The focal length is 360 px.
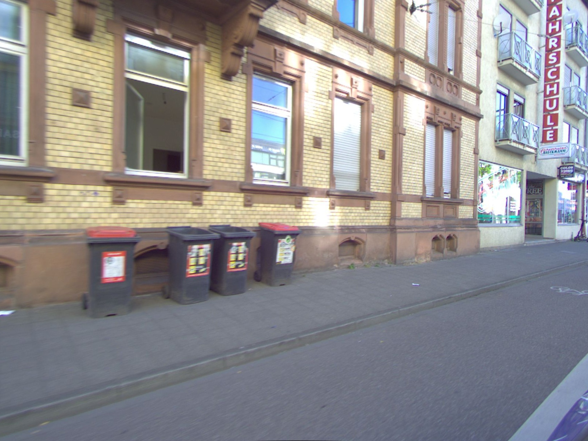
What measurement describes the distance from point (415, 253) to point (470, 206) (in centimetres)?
365

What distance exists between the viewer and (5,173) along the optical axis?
4563mm

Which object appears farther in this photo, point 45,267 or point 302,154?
point 302,154

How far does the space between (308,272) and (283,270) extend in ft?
3.76

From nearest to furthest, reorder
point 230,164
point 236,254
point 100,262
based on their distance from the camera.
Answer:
point 100,262
point 236,254
point 230,164

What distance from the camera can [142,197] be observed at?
5.64 meters

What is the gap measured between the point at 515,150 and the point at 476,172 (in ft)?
12.8

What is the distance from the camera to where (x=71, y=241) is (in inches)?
197

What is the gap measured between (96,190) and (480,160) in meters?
12.1

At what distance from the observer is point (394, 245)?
9.39 meters

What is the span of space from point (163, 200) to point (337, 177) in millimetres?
4158

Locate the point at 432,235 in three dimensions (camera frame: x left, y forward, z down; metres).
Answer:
(-3.96, 10.34, 0.41)

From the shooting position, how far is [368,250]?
29.2ft

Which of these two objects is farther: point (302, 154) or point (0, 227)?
point (302, 154)

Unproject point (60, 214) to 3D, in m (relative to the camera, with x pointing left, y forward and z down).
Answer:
(3.17, 5.01, -0.08)

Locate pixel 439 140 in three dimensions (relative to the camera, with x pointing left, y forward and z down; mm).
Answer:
(-4405, 10929, -2338)

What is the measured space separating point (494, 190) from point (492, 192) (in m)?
0.22

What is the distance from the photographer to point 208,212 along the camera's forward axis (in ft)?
20.8

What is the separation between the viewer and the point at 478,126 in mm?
12327

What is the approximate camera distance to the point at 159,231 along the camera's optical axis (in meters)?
5.77

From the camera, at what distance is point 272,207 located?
23.6 ft

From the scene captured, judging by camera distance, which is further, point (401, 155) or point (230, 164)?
point (401, 155)

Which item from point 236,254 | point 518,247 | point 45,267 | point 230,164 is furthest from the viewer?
point 518,247
